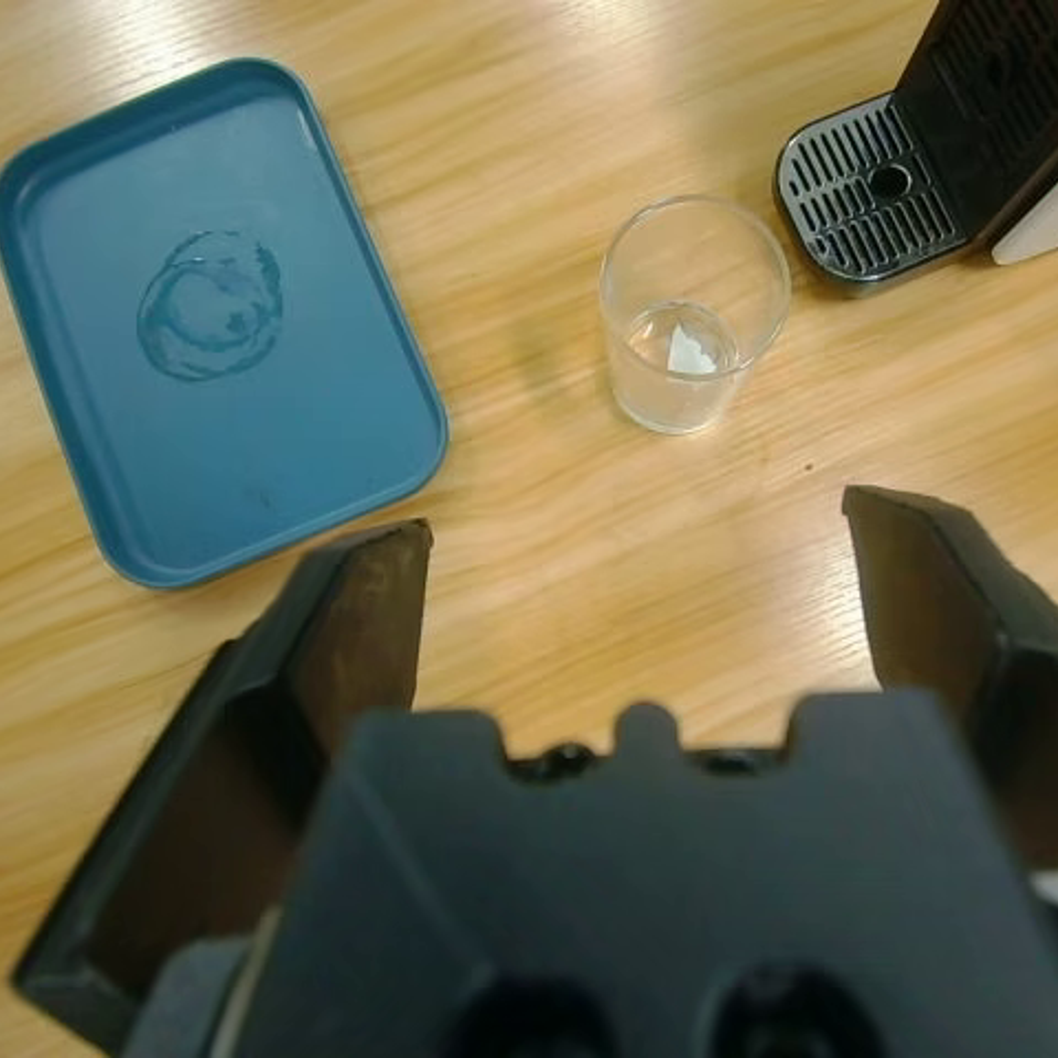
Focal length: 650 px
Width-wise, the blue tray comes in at 17.3cm.
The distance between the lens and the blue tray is 32.1cm.
